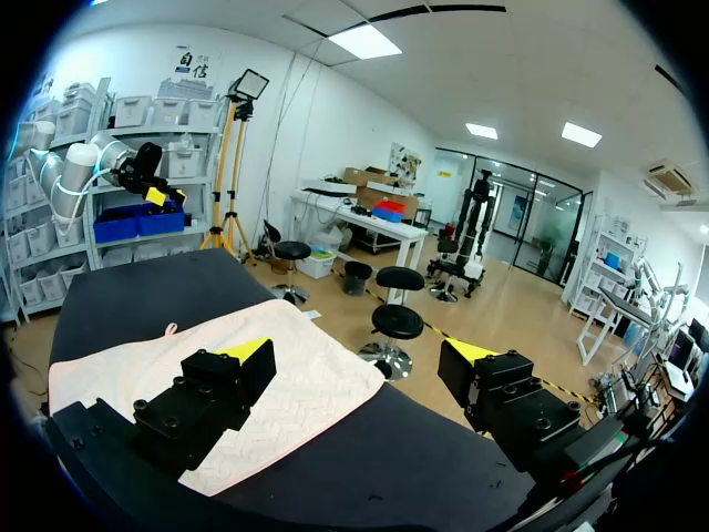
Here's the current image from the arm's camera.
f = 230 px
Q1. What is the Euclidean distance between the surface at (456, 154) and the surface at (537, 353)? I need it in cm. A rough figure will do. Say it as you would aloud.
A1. Three hundred ninety-eight centimetres

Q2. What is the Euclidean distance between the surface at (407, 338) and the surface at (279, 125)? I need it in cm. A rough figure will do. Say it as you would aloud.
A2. Two hundred thirty-five centimetres

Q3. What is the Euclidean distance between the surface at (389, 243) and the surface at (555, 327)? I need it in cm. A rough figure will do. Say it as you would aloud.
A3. Two hundred fifty-two centimetres

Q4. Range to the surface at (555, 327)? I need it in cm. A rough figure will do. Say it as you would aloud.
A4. One hundred ninety-nine centimetres

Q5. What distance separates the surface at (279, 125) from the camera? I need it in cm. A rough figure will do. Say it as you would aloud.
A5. Two hundred seven centimetres

